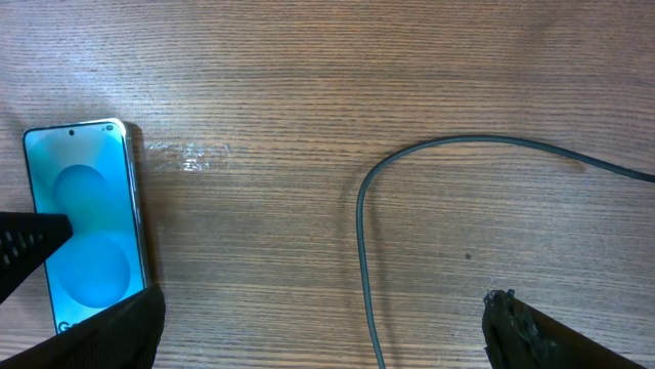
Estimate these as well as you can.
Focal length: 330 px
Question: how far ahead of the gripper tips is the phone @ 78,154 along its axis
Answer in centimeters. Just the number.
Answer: 12.3

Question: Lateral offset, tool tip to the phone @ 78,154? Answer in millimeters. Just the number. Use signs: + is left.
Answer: 155

